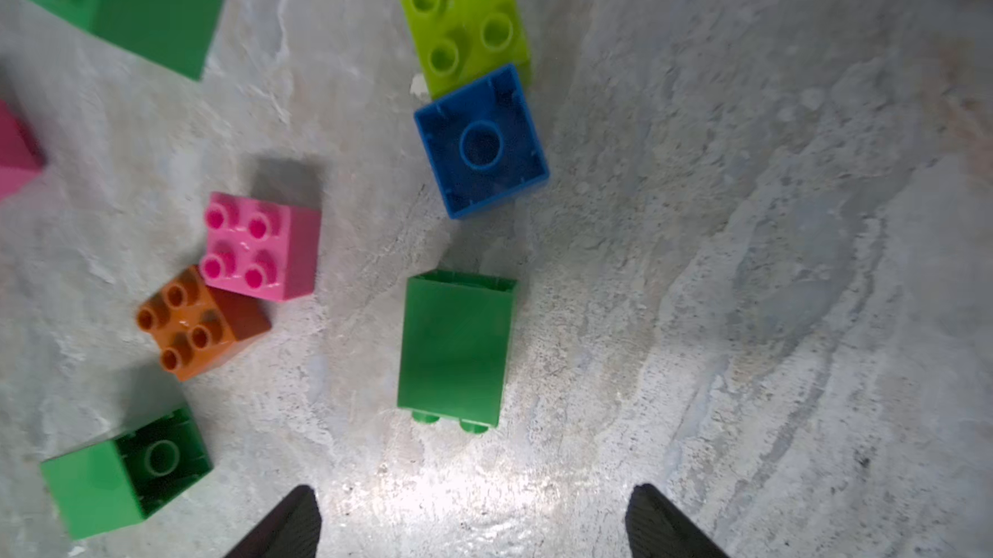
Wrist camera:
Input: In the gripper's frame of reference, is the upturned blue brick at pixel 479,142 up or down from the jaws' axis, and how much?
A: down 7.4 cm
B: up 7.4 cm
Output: B
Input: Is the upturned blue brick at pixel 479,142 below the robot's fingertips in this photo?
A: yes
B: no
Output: B
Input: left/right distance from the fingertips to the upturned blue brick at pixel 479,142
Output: Right 0.4 cm
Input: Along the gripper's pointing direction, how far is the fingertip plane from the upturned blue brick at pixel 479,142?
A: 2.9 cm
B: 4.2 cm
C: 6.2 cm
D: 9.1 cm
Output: C
